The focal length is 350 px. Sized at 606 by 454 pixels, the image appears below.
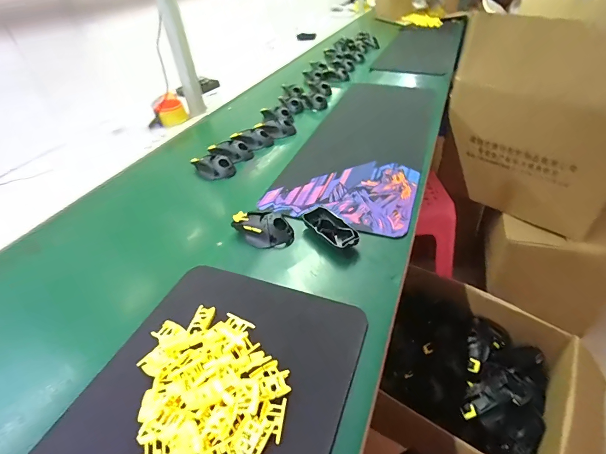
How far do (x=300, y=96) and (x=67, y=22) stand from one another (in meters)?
0.645

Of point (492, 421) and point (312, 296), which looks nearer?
point (312, 296)

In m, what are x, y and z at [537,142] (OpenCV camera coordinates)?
(0.749, -0.269, 1.049)

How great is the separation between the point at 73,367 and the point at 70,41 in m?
0.861

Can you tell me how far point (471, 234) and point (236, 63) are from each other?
4.805 feet

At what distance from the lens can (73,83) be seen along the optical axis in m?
1.044

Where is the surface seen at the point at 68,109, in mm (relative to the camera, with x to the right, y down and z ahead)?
(-674, -340, 1071)

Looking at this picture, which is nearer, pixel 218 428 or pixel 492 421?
pixel 218 428

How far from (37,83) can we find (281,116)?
65.6cm

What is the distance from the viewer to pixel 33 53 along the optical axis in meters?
0.963

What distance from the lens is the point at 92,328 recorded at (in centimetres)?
100.5

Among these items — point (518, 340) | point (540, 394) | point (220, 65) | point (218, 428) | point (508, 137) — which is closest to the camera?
point (218, 428)

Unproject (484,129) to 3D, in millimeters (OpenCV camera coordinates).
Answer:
(629, -335, 1151)

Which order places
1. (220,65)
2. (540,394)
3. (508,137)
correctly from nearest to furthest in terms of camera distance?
(540,394) → (508,137) → (220,65)

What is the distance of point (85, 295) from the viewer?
1.002 meters

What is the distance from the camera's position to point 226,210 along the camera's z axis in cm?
125.5

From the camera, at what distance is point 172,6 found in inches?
36.35

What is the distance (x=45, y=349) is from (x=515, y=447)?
114.4 cm

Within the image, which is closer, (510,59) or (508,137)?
(510,59)

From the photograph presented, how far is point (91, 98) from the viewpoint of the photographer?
1.082 m

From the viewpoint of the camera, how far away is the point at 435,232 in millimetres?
1155

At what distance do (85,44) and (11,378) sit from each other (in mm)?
855

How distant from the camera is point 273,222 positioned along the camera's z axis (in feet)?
2.010
